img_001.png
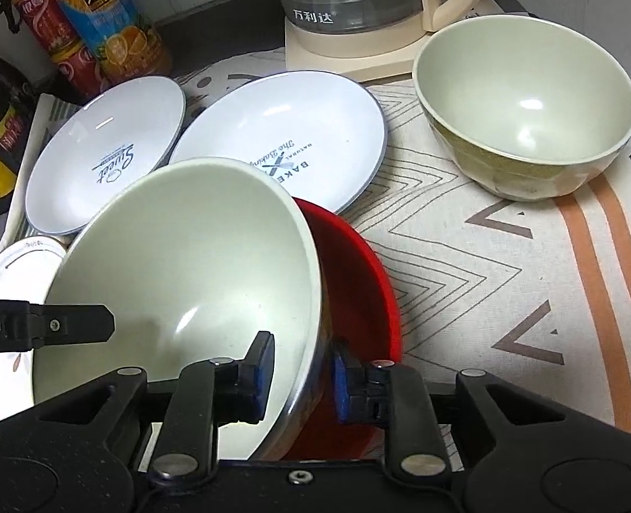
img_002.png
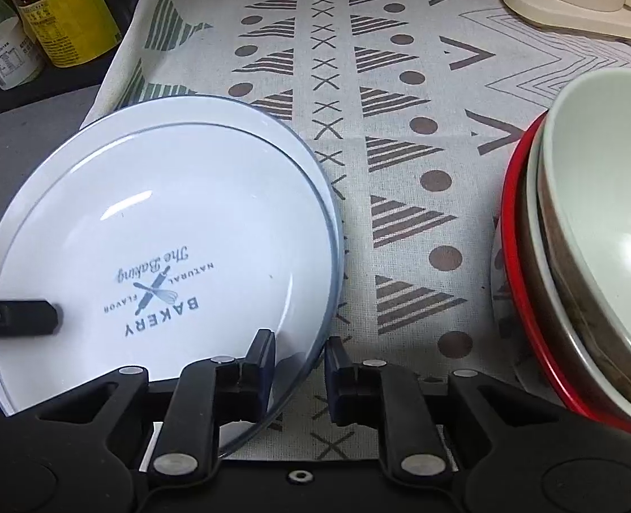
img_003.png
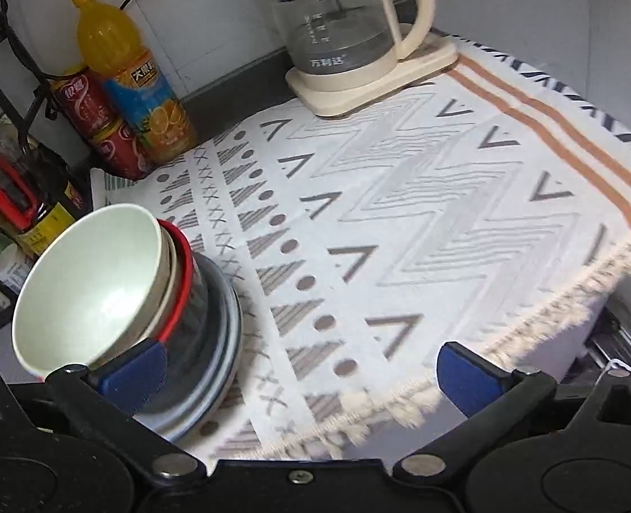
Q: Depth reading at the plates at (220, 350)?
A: Around 298 millimetres
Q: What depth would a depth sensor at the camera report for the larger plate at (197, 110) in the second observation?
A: Around 199 millimetres
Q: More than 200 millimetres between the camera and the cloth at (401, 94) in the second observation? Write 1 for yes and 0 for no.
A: 1
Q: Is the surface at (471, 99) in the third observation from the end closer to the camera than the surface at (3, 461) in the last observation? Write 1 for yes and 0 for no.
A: 0
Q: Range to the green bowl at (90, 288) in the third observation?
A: Around 321 millimetres
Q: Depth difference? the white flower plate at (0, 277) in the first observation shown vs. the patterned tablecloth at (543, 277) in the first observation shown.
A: Around 102 millimetres
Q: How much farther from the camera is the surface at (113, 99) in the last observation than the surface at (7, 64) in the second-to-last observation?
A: 200 millimetres
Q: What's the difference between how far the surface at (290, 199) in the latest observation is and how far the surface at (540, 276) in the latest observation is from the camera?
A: Around 139 millimetres
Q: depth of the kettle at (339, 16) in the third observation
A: Around 424 millimetres
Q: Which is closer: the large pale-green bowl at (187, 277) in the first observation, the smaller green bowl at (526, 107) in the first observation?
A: The large pale-green bowl
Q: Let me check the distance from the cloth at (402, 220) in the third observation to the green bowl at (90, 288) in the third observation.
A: Around 282 millimetres
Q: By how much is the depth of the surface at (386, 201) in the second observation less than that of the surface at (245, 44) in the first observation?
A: 198 millimetres
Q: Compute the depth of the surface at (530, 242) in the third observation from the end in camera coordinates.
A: Around 244 millimetres
